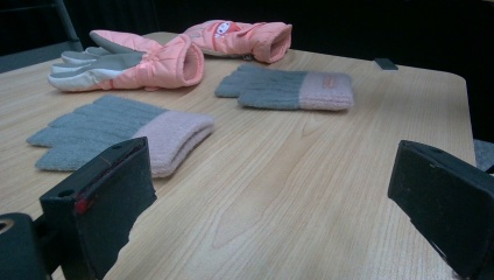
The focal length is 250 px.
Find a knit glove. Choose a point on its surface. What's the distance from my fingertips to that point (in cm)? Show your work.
Where the fingertips would meet: at (268, 157), depth ≈ 11.4 cm
Knit glove: at (266, 89), depth ≈ 28.6 cm
Forward = object depth - fingertip depth = 28.6 - 11.4 = 17.2 cm
Right of the fingertips ≈ 1.2 cm
Down from the fingertips ≈ -6.5 cm
Total distance = sqrt(forward^2 + right^2 + down^2) = sqrt(17.2^2 + 1.2^2 + (-6.5)^2) = 18.4 cm
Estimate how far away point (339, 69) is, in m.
0.37
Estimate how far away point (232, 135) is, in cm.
23.3
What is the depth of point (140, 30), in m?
1.34
